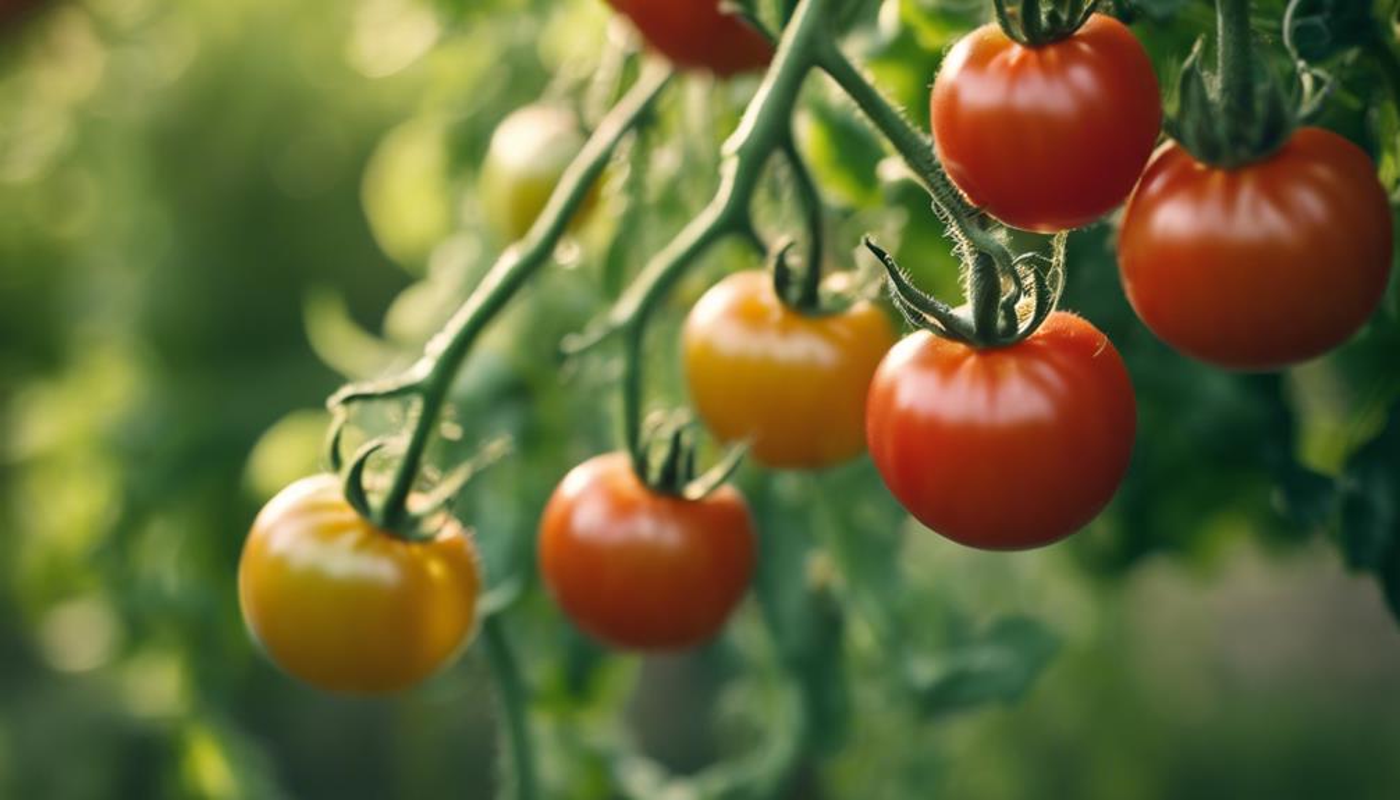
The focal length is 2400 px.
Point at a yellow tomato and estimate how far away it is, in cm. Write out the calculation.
Location: (354, 592)
Edges: (244, 553), (471, 633)
Span in pixels = sqrt((471 - 244)^2 + (633 - 553)^2) = 241 px
True span ≈ 4.8 cm
Depth = focal length * true span / span in pixels = 2400 * 4.8 / 241 = 47.8 cm
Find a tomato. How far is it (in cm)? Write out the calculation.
Location: (1004, 433)
Edges: (870, 444), (1136, 422)
Span in pixels = sqrt((1136 - 870)^2 + (444 - 422)^2) = 267 px
True span ≈ 4.5 cm
Depth = focal length * true span / span in pixels = 2400 * 4.5 / 267 = 40.4 cm
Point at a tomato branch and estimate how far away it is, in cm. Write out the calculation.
Location: (496, 295)
Edges: (379, 522), (656, 68)
Span in pixels = sqrt((656 - 379)^2 + (522 - 68)^2) = 532 px
True span ≈ 10.1 cm
Depth = focal length * true span / span in pixels = 2400 * 10.1 / 532 = 45.6 cm
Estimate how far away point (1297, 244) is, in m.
0.39
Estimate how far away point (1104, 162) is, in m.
0.39
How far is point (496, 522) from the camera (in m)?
0.59
